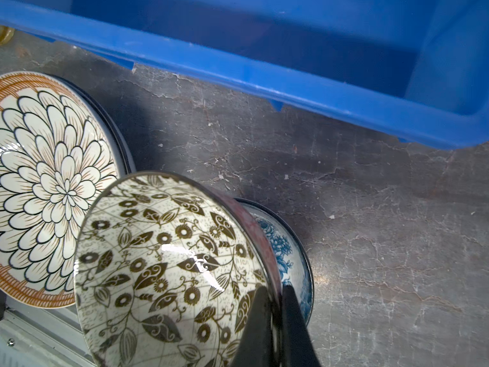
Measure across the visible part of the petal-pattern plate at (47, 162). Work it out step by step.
Physical size: about 19.9 cm
Edges: (49, 76), (49, 307)
Size in the image = 307 - 76 = 231 px
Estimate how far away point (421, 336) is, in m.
0.188
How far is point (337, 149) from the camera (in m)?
0.188
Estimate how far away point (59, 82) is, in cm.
18.0
